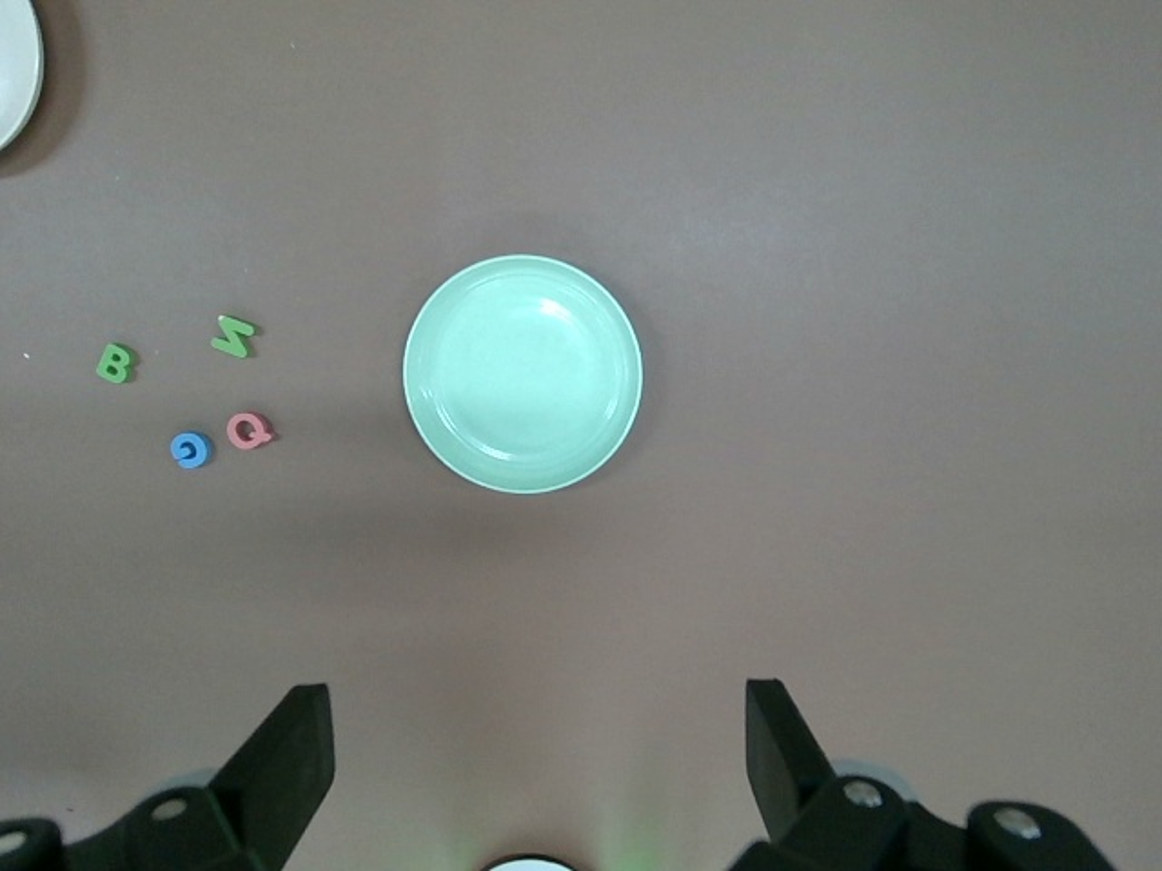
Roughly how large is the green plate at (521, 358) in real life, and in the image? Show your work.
Physical size ≈ 19.6 cm
Edges: (438, 289), (606, 457)
Size in pixels = √((606 − 438)² + (457 − 289)²) = 238 px
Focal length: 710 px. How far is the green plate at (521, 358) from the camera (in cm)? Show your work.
Depth = focal length × physical size / size in pixels = 710 × 19.6 / 238 = 58.5 cm
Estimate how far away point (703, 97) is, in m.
0.565
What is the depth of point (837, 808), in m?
0.101
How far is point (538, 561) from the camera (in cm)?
63.6
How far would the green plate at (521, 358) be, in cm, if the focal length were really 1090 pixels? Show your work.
Depth = focal length × physical size / size in pixels = 1090 × 19.6 / 238 = 89.8 cm
